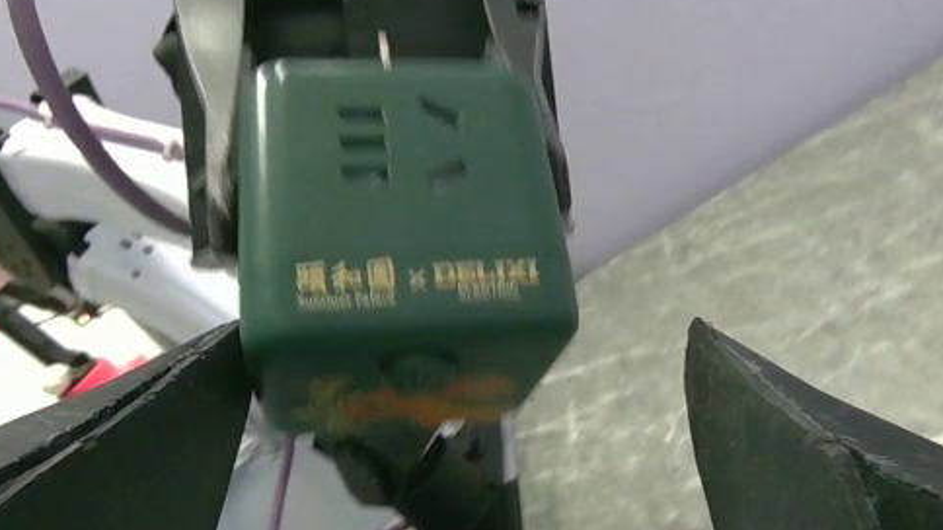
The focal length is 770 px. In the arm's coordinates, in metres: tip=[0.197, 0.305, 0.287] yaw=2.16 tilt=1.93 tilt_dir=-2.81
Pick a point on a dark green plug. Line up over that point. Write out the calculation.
Dark green plug: pixel (406, 271)
Going straight down, the gripper lands at: (464, 342)
Error right in the image ≈ 0.006 m, after correcting for the viewing angle (in raw pixels, the point is left of the landing spot)
Error up in the image ≈ -0.017 m, after correcting for the viewing angle (in raw pixels, the point is above the landing spot)
Image right, in the arm's axes = (cos(yaw), sin(yaw)) = (cos(2.16), sin(2.16)) = (-0.556, 0.831)
Image up, in the arm's axes = (-sin(yaw), cos(yaw)) = (-0.831, -0.556)
Move = error right × image right + error up × image up = 0.006 × (-0.556, 0.831) + (-0.017) × (-0.831, -0.556) = (0.011, 0.014) m
Target = tip + move = (0.197, 0.305) + (0.011, 0.014) = (0.208, 0.319) m
Length of the move = √(0.011² + 0.014²) = 0.018 m
Already lined up (within 0.02 m)? 0.018 < 0.02, so yes
